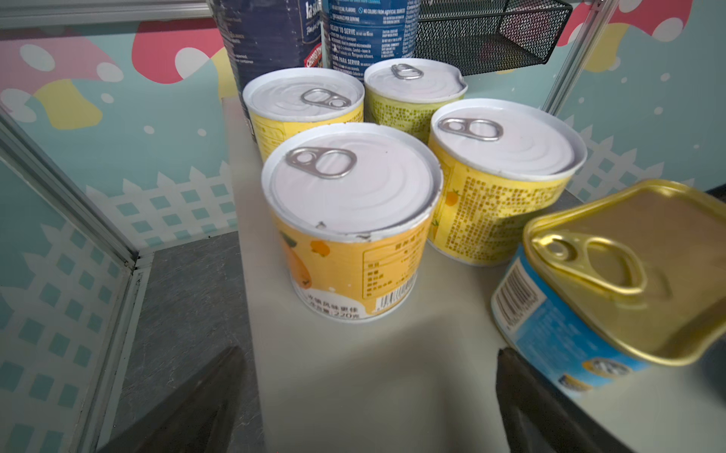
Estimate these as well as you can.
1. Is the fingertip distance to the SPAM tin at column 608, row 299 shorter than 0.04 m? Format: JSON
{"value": false}
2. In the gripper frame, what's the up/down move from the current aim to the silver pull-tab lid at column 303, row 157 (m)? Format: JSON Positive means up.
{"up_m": 0.059}
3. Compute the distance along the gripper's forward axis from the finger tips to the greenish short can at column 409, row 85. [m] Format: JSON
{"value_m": 0.135}
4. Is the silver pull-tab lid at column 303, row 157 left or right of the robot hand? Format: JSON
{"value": "left"}
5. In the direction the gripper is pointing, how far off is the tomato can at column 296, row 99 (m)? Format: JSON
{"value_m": 0.109}
